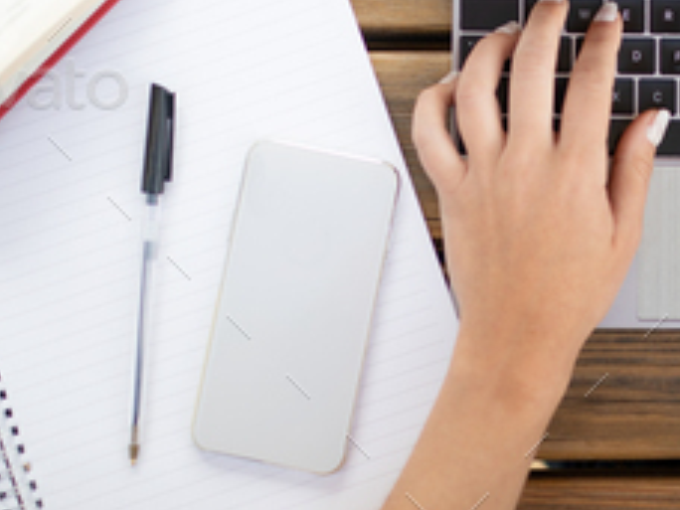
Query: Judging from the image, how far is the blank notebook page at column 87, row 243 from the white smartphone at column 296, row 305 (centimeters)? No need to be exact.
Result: I get 10 cm.
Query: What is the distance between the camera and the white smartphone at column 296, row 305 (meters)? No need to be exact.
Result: Somewhere near 0.52 m.
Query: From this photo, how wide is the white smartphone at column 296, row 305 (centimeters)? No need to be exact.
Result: About 7 cm.
